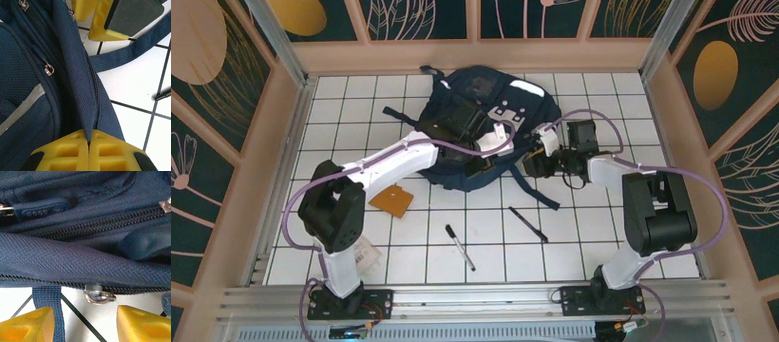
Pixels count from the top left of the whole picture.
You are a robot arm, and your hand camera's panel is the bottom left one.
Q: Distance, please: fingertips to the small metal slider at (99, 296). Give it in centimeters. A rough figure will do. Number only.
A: 2
